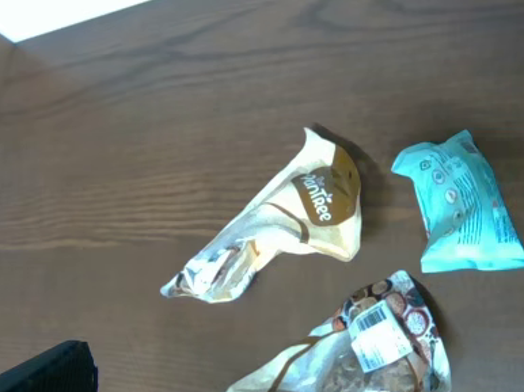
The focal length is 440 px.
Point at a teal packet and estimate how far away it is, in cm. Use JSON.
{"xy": [473, 243], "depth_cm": 32.8}
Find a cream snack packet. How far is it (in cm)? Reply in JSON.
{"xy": [297, 219], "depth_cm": 37.3}
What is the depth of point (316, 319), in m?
0.394
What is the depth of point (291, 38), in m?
0.497
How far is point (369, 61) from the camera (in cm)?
45.0
